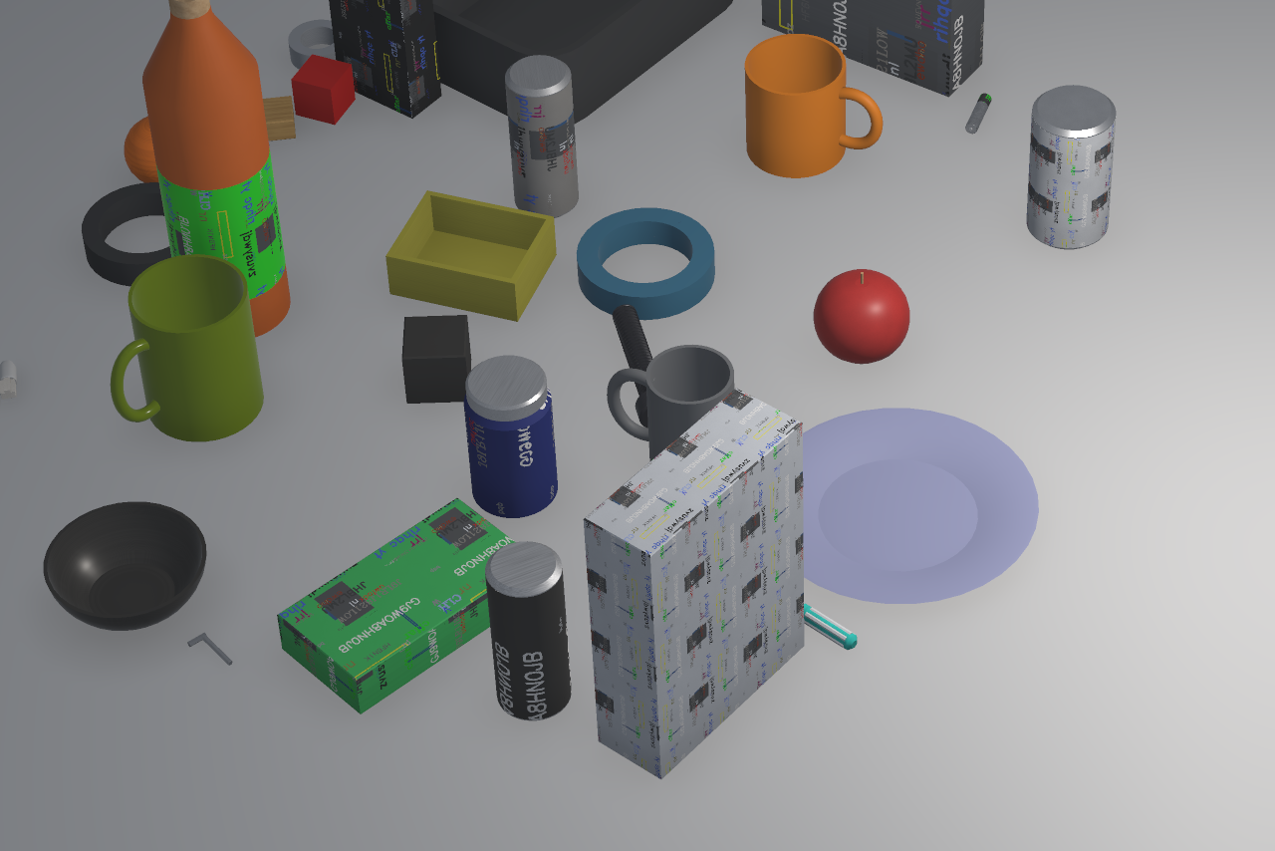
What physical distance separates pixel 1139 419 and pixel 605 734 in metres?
0.516

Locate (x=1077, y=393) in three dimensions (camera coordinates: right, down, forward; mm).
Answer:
(339, -25, 2718)

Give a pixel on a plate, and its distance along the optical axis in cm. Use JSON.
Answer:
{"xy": [911, 505], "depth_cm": 262.9}

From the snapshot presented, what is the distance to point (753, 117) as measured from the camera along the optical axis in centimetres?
290.1

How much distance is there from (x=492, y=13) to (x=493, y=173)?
0.219 meters

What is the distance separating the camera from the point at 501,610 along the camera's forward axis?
2417mm

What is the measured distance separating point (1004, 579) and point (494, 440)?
0.386 m

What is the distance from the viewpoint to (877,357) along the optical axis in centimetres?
272.4

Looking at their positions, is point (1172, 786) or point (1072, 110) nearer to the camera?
point (1172, 786)

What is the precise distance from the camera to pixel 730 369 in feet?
8.553

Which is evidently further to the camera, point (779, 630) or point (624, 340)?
point (624, 340)

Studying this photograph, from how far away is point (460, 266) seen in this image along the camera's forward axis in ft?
9.349

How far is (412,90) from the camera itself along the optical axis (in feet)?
9.772

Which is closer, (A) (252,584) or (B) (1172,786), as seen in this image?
(B) (1172,786)

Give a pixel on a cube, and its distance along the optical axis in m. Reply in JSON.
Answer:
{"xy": [323, 89], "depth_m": 2.972}

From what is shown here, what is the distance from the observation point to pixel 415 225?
284.2 centimetres

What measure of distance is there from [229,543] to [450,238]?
0.374 meters

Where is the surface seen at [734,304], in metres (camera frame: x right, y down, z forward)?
(0.077, -0.096, 2.808)

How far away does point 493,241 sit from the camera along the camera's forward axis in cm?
286.9
